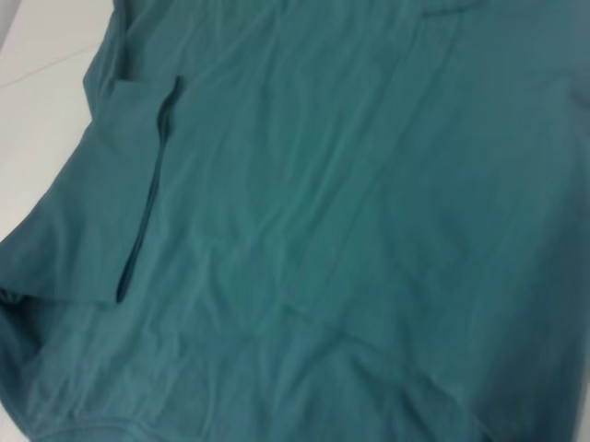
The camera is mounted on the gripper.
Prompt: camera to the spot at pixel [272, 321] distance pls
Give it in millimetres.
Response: 295 millimetres, roughly.

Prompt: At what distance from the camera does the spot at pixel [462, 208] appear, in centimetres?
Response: Close to 25.1 centimetres.

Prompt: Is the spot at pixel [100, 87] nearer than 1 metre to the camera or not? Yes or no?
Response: Yes

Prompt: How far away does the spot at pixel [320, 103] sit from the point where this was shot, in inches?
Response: The spot at pixel [320, 103] sits about 13.2 inches away.

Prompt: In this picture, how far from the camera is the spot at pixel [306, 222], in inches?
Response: Roughly 12.0 inches.

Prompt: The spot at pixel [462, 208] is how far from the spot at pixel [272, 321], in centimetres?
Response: approx 11.4 centimetres

